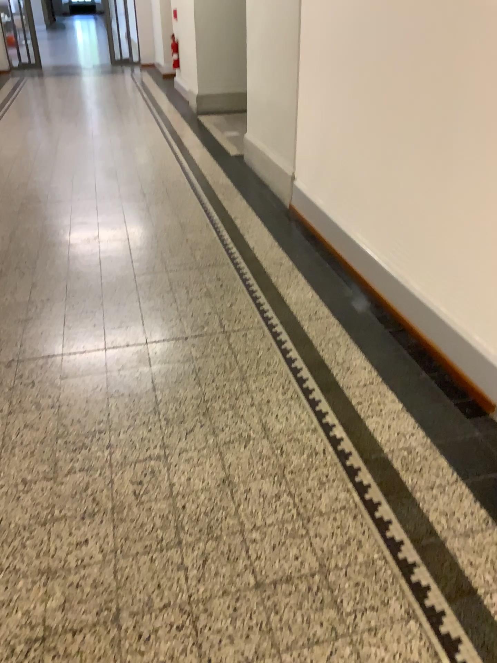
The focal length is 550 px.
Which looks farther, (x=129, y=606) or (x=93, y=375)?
(x=93, y=375)

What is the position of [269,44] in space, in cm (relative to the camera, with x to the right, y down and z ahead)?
(17, -218, 428)

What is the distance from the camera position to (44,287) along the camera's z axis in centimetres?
332

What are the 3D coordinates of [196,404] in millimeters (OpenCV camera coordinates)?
(-216, 340, 2352)

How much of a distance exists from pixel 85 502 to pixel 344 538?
2.89ft

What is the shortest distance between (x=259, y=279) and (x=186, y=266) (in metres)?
0.50

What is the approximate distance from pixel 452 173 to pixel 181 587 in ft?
6.28

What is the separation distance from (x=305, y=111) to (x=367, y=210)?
1.16m

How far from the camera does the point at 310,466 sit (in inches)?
80.3

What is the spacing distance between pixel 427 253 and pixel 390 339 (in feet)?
1.52

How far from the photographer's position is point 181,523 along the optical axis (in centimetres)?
182

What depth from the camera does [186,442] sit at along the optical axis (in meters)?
2.15

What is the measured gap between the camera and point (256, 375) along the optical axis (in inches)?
99.4

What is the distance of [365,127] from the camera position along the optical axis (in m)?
3.08

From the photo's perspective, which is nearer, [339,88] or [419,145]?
[419,145]

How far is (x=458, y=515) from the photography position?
1837 millimetres

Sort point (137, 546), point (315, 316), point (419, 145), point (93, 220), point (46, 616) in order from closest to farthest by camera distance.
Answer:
point (46, 616) → point (137, 546) → point (419, 145) → point (315, 316) → point (93, 220)

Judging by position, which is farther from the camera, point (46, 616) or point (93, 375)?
point (93, 375)

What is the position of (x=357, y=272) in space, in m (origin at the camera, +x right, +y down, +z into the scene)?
(0.67, -0.32, 3.39)

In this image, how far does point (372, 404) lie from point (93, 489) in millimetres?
1174

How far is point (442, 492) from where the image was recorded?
192cm

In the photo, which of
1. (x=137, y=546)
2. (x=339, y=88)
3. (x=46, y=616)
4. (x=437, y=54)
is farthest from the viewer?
(x=339, y=88)

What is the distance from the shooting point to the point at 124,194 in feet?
15.7
